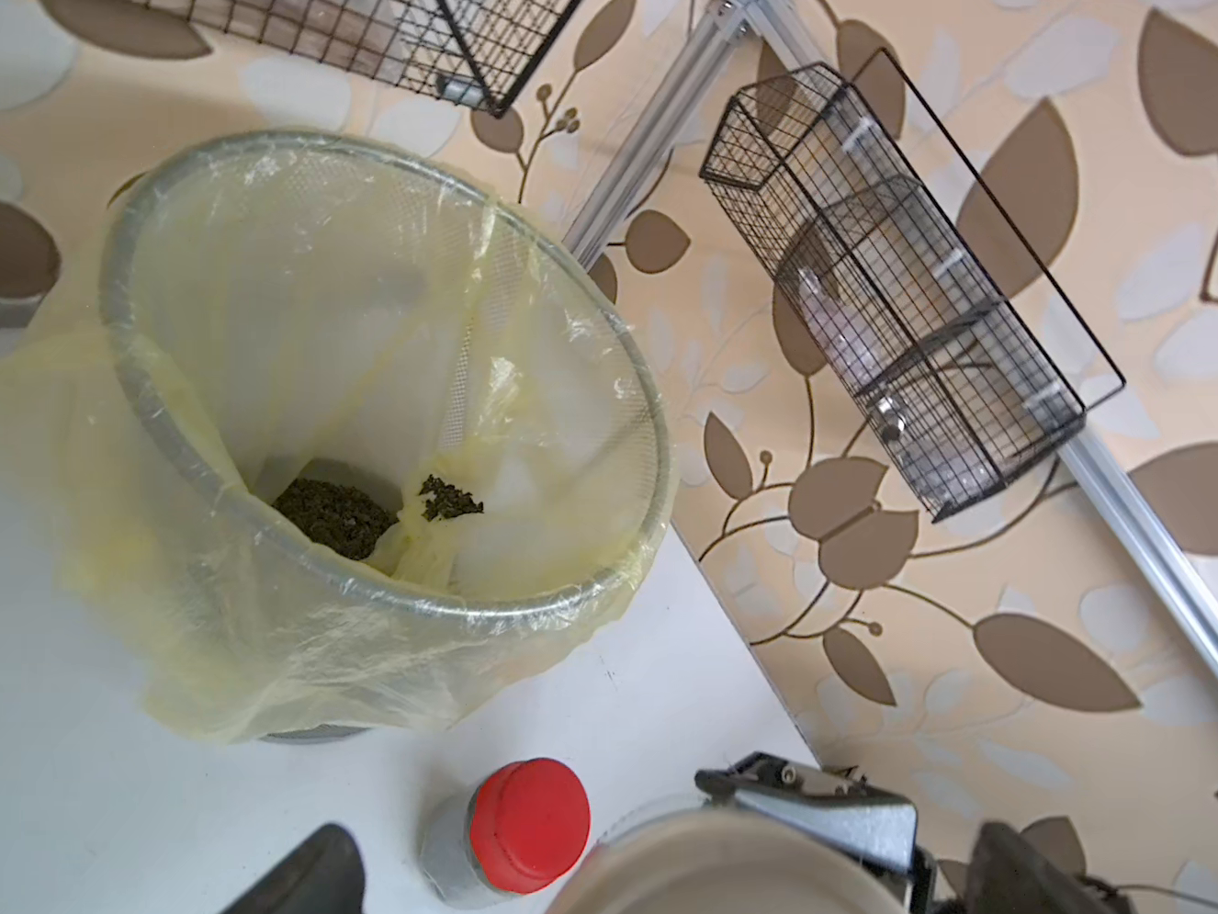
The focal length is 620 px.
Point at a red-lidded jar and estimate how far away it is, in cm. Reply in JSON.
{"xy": [505, 840], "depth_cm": 35.6}
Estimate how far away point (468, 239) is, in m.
0.380
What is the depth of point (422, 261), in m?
0.379
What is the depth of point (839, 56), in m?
0.596
